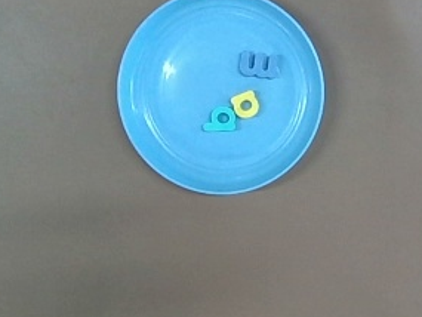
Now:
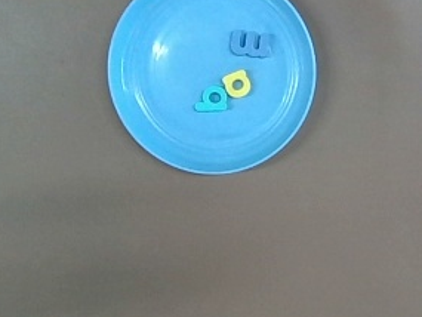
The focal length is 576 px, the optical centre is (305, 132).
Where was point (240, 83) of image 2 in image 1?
[248, 104]
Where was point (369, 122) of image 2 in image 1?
[376, 143]
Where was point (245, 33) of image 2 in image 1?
[253, 54]
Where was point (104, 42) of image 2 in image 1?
[114, 62]
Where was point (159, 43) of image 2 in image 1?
[168, 64]
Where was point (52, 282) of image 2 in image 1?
[58, 301]
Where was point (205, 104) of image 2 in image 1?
[213, 124]
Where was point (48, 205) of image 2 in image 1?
[55, 223]
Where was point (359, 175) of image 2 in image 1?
[366, 196]
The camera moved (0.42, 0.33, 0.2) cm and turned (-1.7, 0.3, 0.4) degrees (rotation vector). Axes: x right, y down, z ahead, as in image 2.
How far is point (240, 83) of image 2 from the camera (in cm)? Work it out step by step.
Match in image 1: (248, 104)
Lens distortion: small
Without the rotation = (248, 104) rotated by (1.7, -0.3, -0.4) degrees = (245, 87)
Disparity in x = 245 − 240 = 5 px, too small to triangulate
Estimated depth ≈ 56.4 cm
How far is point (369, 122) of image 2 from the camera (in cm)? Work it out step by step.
Match in image 1: (376, 143)
Lens distortion: small
Without the rotation = (376, 143) rotated by (1.7, -0.3, -0.4) degrees = (373, 125)
Disparity in x = 373 − 369 = 4 px, too small to triangulate
Estimated depth ≈ 57.9 cm
